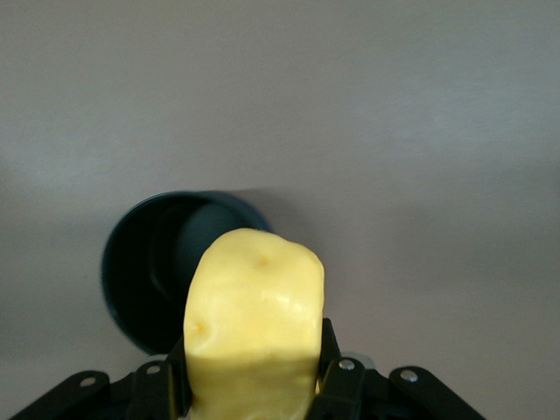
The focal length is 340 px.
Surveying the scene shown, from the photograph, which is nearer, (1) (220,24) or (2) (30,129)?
(1) (220,24)

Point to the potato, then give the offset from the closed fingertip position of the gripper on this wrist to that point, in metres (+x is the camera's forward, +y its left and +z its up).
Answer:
[254, 329], offset (-0.043, -0.001, 0.018)

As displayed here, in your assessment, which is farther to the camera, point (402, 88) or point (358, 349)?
point (358, 349)

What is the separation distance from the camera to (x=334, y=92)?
361mm

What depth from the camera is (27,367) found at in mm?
436

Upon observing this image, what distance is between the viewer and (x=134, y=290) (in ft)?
1.173

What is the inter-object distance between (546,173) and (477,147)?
0.254 ft

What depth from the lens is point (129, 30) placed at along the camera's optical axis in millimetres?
369

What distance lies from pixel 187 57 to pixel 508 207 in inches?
15.14

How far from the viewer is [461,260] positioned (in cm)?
37.3

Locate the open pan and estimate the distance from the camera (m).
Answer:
[162, 272], 0.397 m

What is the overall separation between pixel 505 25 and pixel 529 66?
49 millimetres

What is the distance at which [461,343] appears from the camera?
1.263 ft

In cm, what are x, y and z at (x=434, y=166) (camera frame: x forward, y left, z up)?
(36.2, -16.4, 4.8)

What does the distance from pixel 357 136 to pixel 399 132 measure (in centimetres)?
4.4

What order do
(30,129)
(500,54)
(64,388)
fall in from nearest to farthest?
(64,388) → (500,54) → (30,129)

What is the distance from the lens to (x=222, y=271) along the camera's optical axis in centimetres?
12.7

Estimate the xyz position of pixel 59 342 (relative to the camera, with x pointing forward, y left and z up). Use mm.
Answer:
(427, 284, -167)

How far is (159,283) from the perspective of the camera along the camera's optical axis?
39.4 cm
